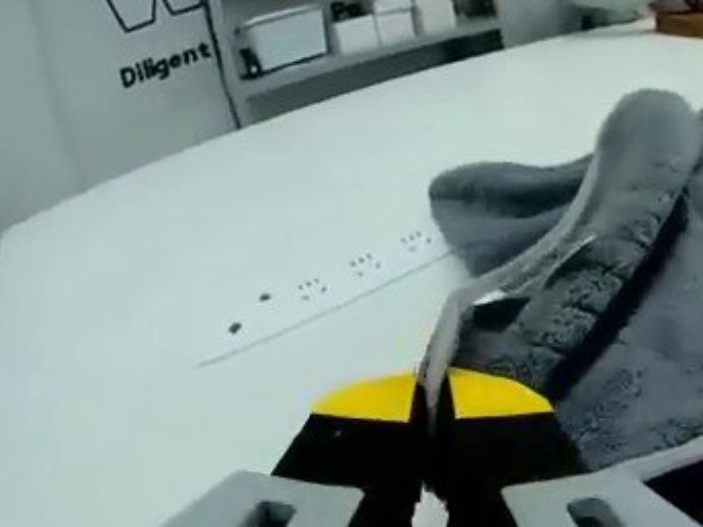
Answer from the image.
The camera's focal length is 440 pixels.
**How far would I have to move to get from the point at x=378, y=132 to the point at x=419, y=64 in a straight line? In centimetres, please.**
My estimate is 223.4 centimetres.

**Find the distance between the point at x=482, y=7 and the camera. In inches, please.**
Looks like 97.3 inches.

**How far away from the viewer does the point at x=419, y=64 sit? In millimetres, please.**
I'd say 2496 millimetres.

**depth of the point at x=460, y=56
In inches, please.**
101.3 inches from the camera.

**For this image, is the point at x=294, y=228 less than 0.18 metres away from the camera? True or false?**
false

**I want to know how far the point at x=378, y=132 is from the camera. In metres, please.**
Its depth is about 0.566 metres.

